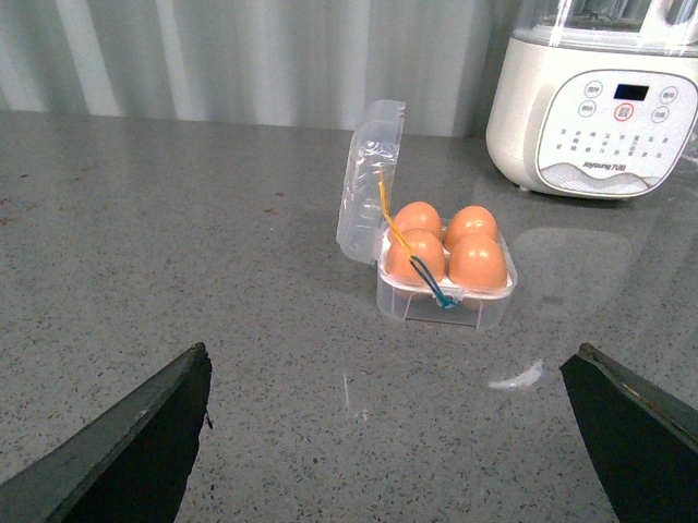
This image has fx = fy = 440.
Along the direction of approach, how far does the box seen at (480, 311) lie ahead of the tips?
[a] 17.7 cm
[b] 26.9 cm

[a]

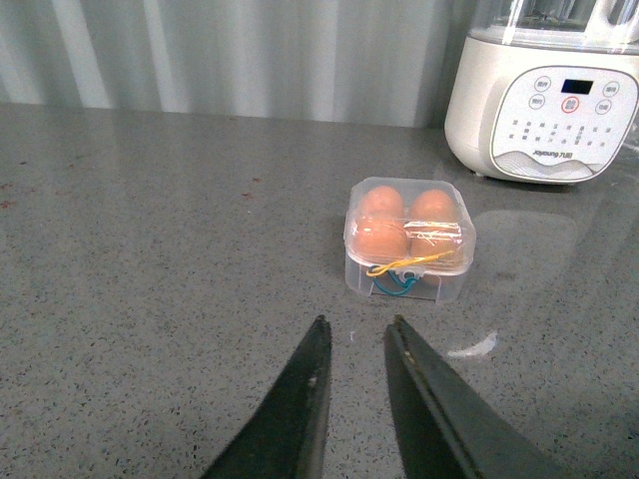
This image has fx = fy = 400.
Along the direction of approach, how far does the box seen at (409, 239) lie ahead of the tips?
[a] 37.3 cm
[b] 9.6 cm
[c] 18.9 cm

[c]

